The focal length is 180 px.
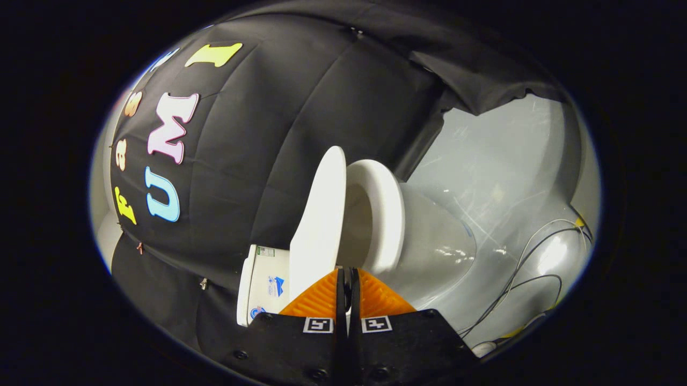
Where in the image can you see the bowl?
(413, 236)

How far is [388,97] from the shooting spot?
592mm

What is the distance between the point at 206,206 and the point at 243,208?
0.672ft

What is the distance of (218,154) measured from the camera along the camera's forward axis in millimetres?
544

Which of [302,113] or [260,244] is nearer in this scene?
[302,113]

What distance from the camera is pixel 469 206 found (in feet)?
1.474

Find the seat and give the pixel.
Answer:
[384,214]

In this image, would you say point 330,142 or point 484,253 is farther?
point 330,142

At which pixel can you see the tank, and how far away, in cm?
[265,284], 41.5 cm

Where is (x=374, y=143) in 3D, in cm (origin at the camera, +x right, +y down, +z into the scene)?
(11.2, -27.1, 69.2)

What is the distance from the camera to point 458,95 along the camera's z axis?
541 mm

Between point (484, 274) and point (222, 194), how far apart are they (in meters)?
1.000

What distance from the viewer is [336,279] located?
0.386 ft

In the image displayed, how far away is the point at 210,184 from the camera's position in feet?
1.941

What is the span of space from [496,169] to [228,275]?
4.990 feet

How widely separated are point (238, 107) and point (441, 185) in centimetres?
83.6

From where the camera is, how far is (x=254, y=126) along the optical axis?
536 mm

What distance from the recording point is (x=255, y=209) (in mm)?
712

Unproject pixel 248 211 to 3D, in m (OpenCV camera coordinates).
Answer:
(-0.452, 0.059, 0.705)
